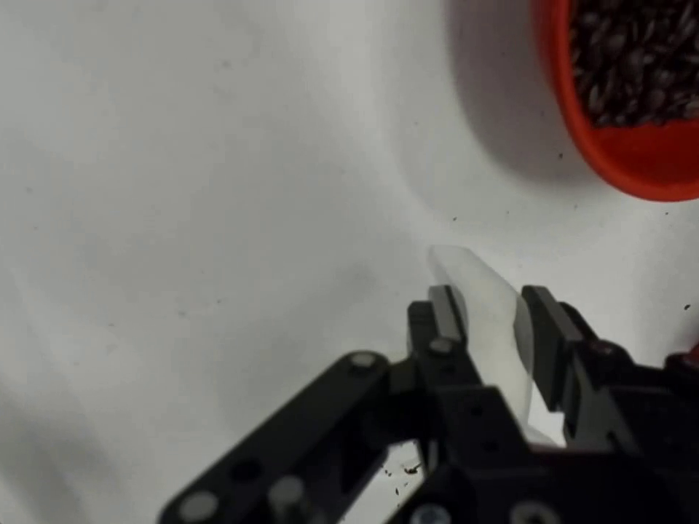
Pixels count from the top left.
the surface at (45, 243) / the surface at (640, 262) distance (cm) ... 28
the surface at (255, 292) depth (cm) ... 22
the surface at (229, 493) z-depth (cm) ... 9
